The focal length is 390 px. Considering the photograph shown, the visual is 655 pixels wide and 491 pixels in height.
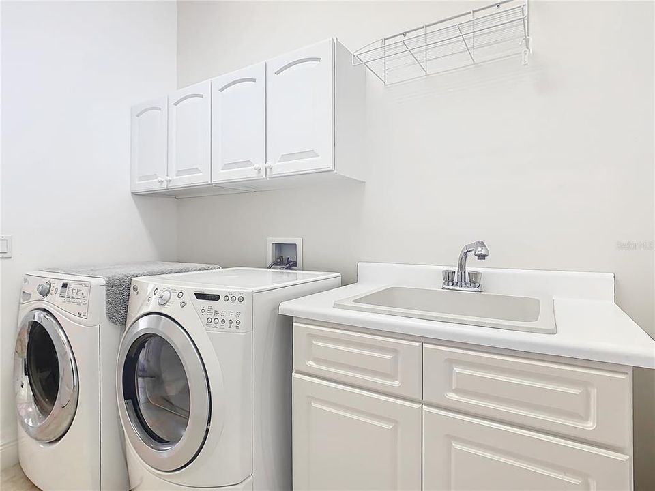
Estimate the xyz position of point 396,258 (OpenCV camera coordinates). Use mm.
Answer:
(325, 59, 1823)

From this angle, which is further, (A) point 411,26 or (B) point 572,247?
(A) point 411,26

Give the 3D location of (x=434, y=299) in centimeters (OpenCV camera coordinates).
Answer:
(44, 22, 160)

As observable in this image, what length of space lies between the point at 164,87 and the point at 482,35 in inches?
78.1

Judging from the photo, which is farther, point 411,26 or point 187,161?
point 187,161

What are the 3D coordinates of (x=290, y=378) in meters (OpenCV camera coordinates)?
(-0.14, 0.52, 1.52)

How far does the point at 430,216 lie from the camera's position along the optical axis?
5.68ft

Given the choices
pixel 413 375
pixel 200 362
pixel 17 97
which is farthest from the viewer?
pixel 17 97

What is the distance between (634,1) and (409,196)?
103cm

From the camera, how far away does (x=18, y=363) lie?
1769 mm

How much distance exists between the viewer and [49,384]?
67.5 inches

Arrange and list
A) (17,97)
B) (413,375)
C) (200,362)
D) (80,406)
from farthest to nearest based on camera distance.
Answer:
(17,97), (80,406), (200,362), (413,375)

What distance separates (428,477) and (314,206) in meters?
1.34

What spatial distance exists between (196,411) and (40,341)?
97 centimetres

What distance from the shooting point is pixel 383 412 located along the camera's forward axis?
1.15 m

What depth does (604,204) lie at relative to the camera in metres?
1.39

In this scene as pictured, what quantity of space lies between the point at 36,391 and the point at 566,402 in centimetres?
206

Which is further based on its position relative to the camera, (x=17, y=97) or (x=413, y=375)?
(x=17, y=97)

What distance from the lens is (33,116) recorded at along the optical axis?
1.94m

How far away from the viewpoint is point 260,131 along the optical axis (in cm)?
181

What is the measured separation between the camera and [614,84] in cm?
137

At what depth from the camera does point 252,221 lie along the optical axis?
2301 mm

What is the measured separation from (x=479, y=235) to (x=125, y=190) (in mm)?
2029
